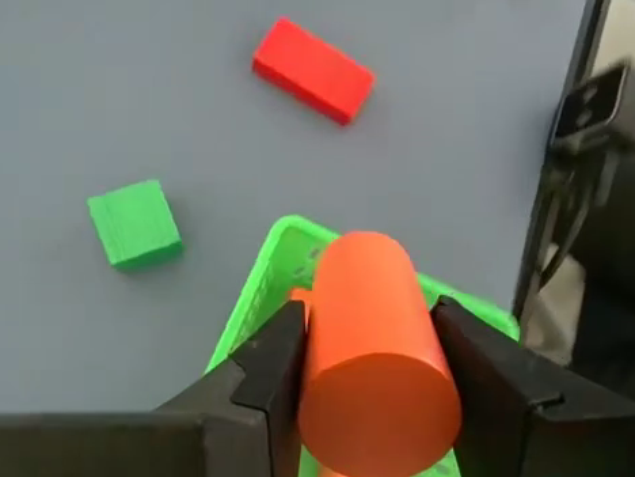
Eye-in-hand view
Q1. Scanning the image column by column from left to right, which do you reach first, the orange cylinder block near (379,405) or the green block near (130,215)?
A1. the green block

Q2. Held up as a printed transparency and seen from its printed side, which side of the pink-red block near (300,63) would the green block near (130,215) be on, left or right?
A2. left

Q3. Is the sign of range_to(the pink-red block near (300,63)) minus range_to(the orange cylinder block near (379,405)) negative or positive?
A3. positive

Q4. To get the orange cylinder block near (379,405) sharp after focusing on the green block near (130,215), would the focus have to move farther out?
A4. no

